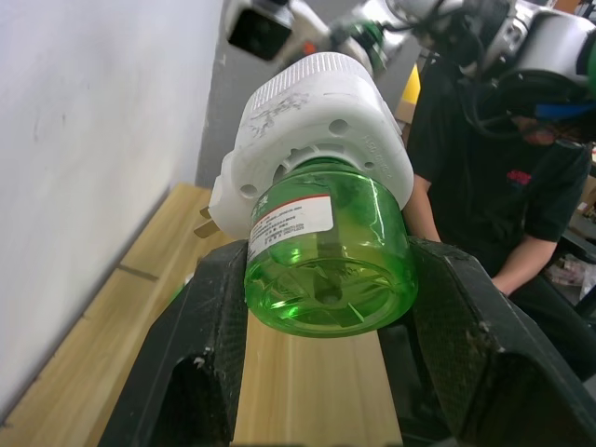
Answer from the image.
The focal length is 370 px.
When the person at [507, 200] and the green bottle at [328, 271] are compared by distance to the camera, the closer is the green bottle.
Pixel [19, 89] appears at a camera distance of eight inches.
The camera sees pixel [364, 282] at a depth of three inches.
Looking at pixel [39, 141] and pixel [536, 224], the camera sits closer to pixel [39, 141].
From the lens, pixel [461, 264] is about three inches away.
